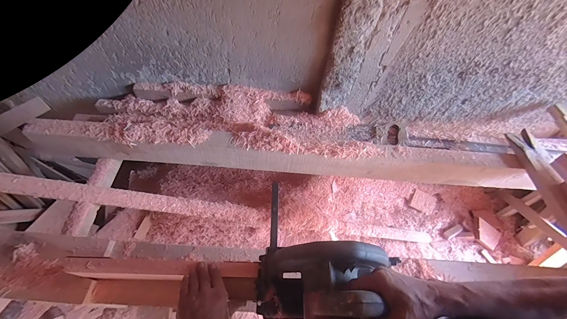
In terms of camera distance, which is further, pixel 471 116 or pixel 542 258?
pixel 542 258

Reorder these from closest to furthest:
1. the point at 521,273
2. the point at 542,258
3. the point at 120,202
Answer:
the point at 521,273 → the point at 120,202 → the point at 542,258

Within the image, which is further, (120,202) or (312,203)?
(312,203)

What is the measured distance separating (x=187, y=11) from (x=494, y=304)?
90.6cm

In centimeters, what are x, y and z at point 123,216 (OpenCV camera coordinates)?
(-69.5, 25.0, 106.6)

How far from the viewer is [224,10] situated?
2.275 ft

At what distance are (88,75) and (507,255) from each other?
2.112 metres

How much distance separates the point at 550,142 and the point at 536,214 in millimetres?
440

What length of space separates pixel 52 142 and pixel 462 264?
1246 mm

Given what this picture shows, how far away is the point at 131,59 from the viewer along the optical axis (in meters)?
0.827

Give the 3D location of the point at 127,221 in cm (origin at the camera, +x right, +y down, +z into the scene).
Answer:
(-67.8, 26.9, 106.8)

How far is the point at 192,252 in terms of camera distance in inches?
24.28

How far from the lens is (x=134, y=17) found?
2.338 feet

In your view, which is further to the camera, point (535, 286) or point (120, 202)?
point (120, 202)

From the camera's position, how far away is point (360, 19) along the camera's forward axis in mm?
659

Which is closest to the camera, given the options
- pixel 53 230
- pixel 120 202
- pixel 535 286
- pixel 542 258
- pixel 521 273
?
pixel 535 286

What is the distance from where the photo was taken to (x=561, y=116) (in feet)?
2.952

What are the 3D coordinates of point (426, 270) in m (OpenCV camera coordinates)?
(0.364, 0.282, 0.622)

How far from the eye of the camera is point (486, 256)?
1329 millimetres

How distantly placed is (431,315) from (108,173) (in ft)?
3.132

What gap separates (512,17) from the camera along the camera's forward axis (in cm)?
68.5

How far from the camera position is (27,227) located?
99.1cm

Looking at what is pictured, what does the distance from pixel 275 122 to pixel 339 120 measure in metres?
0.242
